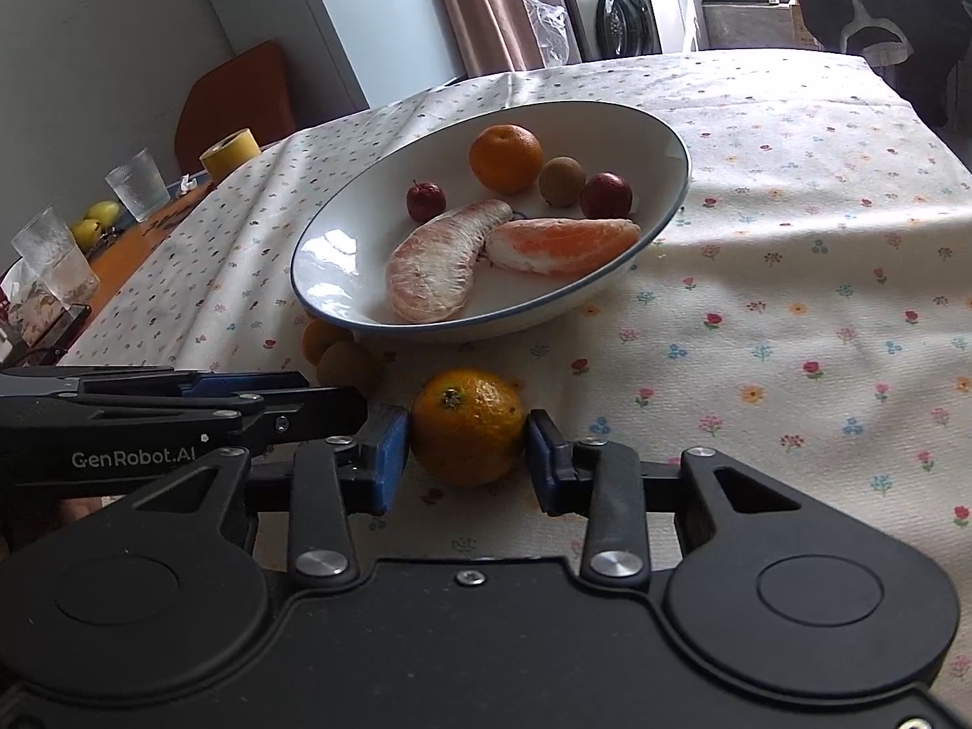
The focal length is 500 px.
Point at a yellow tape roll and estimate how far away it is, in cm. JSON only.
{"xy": [233, 150], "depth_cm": 58.9}
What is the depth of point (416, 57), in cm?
112.9
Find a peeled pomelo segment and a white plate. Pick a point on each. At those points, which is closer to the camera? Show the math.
Peeled pomelo segment: pixel (550, 247), depth ≈ 21.1 cm
White plate: pixel (341, 253), depth ≈ 27.5 cm
Compare the depths: 21.1 < 27.5
Answer: peeled pomelo segment
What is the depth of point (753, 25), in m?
2.02
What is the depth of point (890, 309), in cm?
14.8
